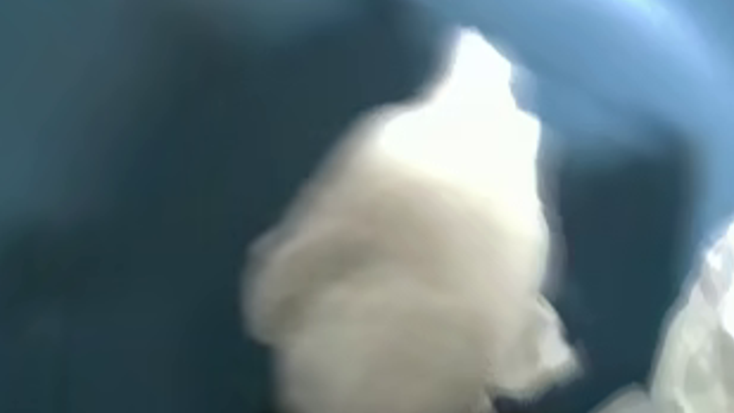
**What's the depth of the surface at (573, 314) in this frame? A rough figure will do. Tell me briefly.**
Looks like 139 mm.

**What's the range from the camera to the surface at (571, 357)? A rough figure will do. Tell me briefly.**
About 138 mm.

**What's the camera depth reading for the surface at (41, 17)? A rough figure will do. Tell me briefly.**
Close to 121 mm.

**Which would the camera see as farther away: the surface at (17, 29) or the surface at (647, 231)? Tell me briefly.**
The surface at (647, 231) is further.

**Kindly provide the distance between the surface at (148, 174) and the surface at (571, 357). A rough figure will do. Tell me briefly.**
approx 81 mm

